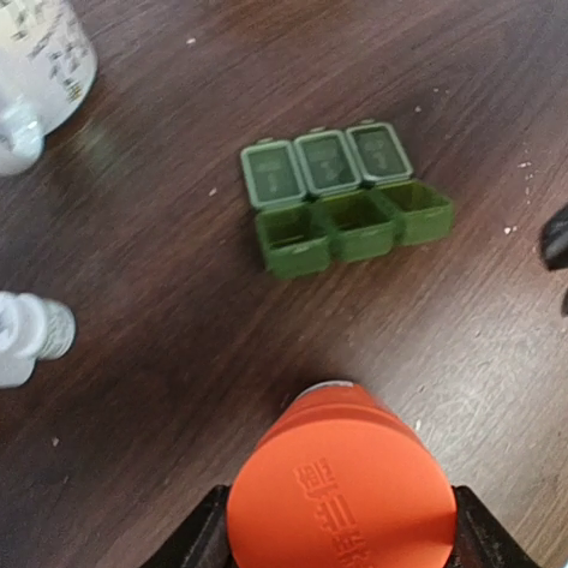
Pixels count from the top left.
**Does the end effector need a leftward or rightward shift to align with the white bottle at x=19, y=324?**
left

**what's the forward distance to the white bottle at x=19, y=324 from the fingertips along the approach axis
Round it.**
around 2 inches

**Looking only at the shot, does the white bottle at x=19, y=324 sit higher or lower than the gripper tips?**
higher

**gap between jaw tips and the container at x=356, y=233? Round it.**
around 4 inches

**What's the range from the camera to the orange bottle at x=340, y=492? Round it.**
around 3 inches

